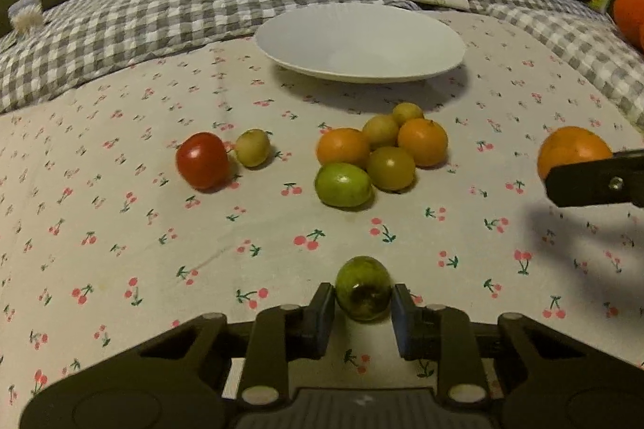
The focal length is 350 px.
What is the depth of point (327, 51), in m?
0.361
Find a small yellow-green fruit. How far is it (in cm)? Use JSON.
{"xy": [251, 148], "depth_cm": 23.5}
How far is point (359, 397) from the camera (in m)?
0.061
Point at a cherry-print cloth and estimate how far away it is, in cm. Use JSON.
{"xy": [132, 221], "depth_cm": 20.3}
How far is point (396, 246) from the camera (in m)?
0.203
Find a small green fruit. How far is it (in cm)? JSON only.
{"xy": [362, 287], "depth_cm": 14.9}
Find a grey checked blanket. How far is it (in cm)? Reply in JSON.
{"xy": [132, 13], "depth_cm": 34.7}
